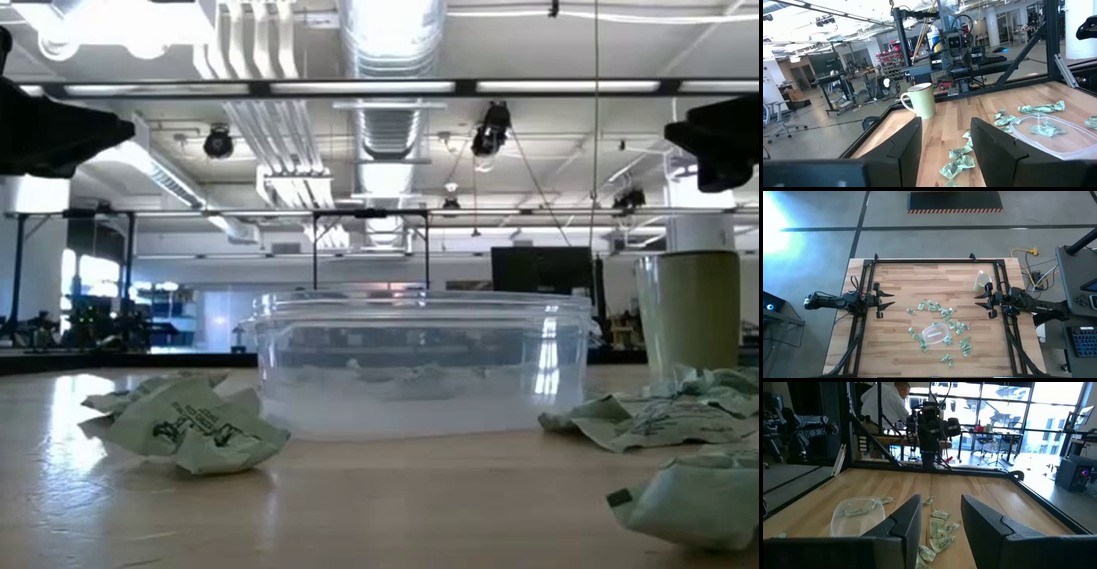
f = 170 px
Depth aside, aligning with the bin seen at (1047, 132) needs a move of 20.5 centimetres to the right and 11.6 centimetres down.
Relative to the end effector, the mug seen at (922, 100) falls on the left.
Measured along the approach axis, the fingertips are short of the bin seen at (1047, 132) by 17.3 centimetres.
